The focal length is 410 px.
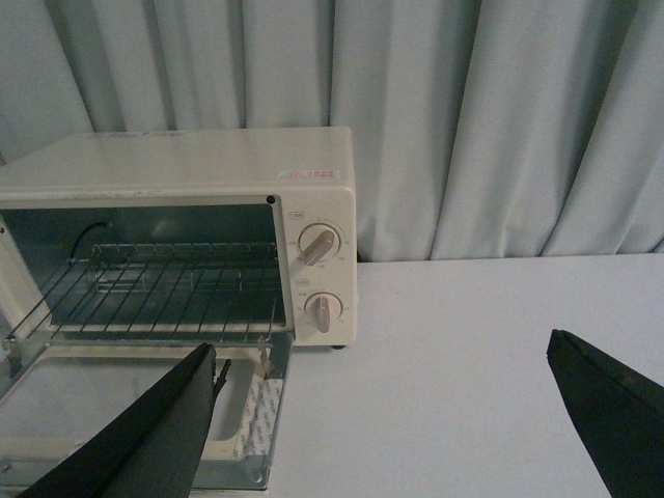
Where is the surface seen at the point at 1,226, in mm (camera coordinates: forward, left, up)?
(378, 306, 25)

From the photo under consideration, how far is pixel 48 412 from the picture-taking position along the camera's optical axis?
1.263ft

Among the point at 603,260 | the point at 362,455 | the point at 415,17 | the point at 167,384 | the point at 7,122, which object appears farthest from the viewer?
the point at 603,260

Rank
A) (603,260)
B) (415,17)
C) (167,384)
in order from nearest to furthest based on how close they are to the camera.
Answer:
(167,384) → (415,17) → (603,260)

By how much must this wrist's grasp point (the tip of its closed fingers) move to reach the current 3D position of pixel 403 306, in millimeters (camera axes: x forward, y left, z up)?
(421, -81, -44)

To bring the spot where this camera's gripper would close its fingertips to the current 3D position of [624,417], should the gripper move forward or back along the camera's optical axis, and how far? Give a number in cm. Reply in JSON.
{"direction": "back", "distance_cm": 2.4}

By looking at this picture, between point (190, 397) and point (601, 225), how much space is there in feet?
2.093

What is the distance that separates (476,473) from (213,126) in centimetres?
45.6

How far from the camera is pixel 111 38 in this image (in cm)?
44.6

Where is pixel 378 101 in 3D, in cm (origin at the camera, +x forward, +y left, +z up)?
(46.9, -5.2, 17.4)

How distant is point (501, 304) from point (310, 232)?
297mm

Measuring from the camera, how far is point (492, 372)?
0.425 m

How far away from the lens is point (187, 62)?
18.16 inches

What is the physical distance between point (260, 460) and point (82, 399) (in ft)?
0.645

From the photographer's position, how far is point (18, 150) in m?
0.511

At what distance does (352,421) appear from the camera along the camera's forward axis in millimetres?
379

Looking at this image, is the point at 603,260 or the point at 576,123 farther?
the point at 603,260

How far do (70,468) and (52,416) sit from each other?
0.404m

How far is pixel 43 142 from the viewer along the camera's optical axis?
50.8cm

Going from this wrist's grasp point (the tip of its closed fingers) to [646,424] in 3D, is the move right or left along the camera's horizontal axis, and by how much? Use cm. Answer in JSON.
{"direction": "right", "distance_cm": 4.7}

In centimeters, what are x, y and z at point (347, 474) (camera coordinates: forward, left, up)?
(33.6, -1.2, -18.1)

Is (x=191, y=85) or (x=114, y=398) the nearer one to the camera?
(x=114, y=398)

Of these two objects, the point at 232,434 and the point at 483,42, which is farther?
the point at 483,42

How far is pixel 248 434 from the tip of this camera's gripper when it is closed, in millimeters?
312

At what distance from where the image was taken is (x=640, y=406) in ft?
0.239

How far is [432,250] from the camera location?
0.600 meters

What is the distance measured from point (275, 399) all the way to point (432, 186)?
328 millimetres
